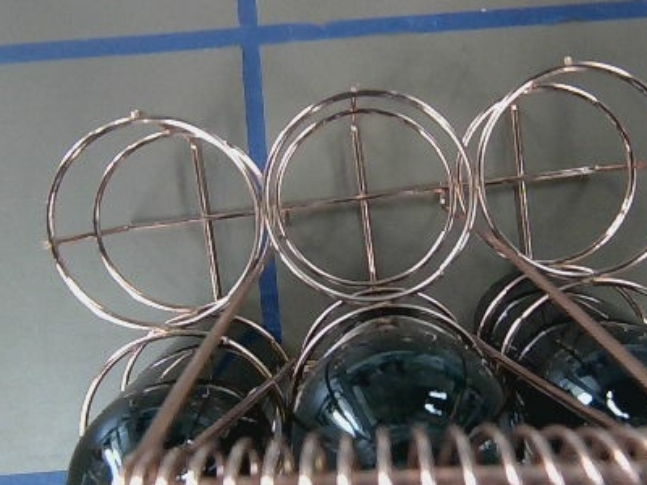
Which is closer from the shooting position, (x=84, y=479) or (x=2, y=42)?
(x=84, y=479)

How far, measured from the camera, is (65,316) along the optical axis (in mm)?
424

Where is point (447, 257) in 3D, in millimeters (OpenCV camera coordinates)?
(62, 8, 371)

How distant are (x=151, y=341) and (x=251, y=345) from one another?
0.06m

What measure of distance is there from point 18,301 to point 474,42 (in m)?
0.29

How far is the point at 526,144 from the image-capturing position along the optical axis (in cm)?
40.8

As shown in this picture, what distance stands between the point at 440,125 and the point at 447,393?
0.719 ft

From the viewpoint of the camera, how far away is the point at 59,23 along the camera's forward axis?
0.41m

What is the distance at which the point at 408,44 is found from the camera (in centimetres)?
40.8

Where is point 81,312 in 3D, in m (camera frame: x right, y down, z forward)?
(-0.134, 0.039, 0.423)

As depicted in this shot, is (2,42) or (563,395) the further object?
(2,42)

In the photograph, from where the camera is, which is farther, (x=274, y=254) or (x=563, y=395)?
(x=274, y=254)

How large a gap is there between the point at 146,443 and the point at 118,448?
39 mm

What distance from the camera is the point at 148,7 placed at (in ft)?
1.35

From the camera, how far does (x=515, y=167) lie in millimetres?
409

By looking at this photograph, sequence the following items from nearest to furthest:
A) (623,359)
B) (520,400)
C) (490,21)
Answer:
(623,359), (520,400), (490,21)

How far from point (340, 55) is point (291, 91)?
0.107ft

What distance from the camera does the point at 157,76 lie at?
415 millimetres

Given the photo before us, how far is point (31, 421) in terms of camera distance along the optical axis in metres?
0.43

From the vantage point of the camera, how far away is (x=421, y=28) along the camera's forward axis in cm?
40.8

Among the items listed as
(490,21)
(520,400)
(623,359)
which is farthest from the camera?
(490,21)

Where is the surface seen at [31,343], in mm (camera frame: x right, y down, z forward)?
(-162, 57, 425)

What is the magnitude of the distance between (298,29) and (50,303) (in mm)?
203
